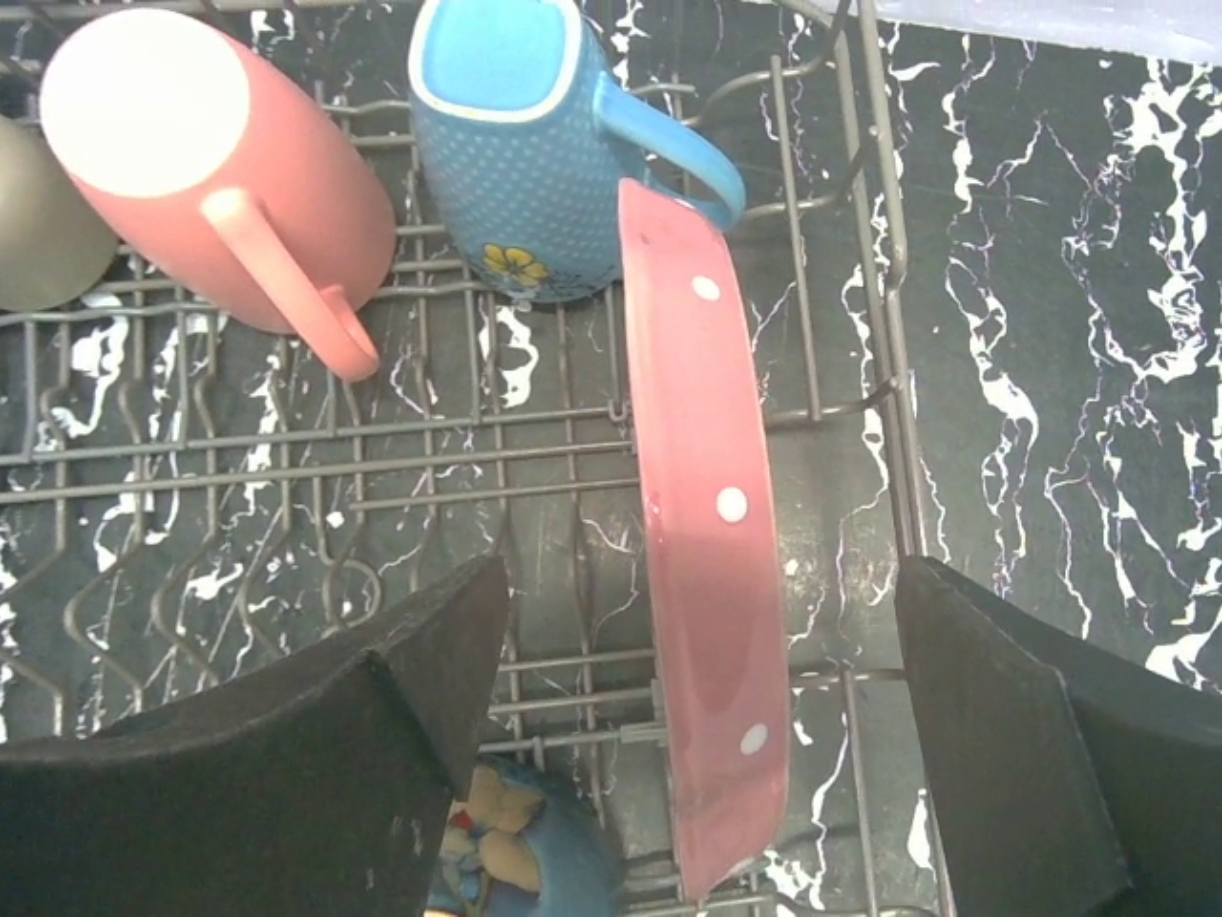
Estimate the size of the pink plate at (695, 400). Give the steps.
True size ≈ 15.3 cm
Edge pixels: (680, 204), (741, 864)
Size in pixels = √((741 − 680)² + (864 − 204)²) = 663 px
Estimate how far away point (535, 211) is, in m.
0.276
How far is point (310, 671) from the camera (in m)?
0.092
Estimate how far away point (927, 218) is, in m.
0.373
